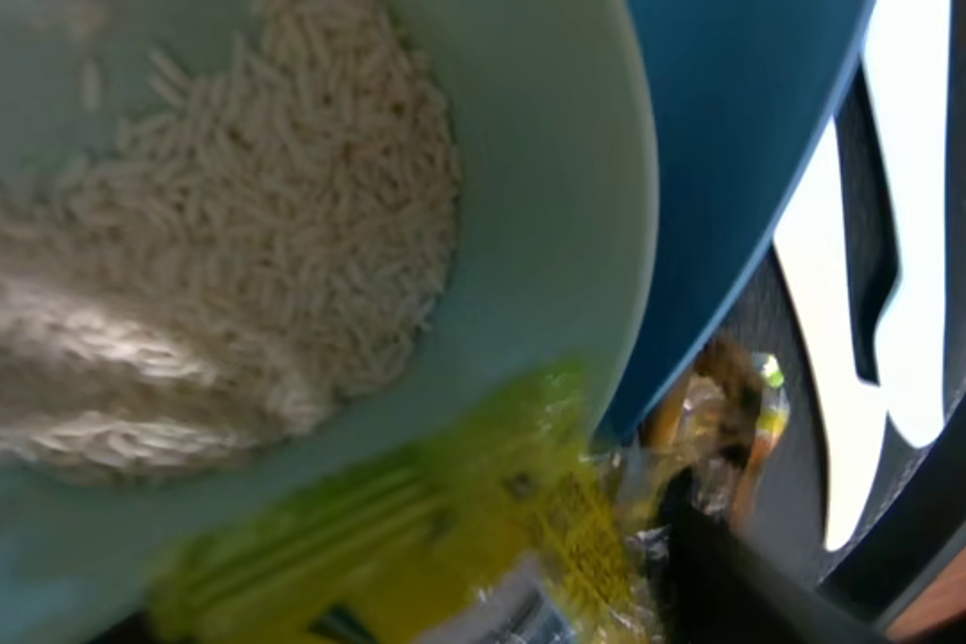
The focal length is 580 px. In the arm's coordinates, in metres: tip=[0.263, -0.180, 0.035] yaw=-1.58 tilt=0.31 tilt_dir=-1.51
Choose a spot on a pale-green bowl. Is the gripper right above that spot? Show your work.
Pale-green bowl: pixel (569, 213)
Where the gripper would land: (432, 423)
Error right in the picture ~ 0.016 m
Error up in the picture ~ 0.050 m
Picture right, in the arm's axes = (cos(yaw), sin(yaw)) = (cos(-1.58), sin(-1.58)) = (-0.009, -1.000)
Picture up, in the arm's axes = (-sin(yaw), cos(yaw)) = (1.000, -0.009)
Move = error right * picture right + error up * picture up = 0.016 * (-0.009, -1.000) + 0.050 * (1.000, -0.009) = (0.050, -0.016) m
Target = tip + move = (0.263, -0.180) + (0.050, -0.016) = (0.313, -0.196) m
Distance to move = sqrt(0.050**2 + (-0.016)**2) = 0.052 m
Lined up (within 0.02 m)? 0.052 >= 0.02, so no
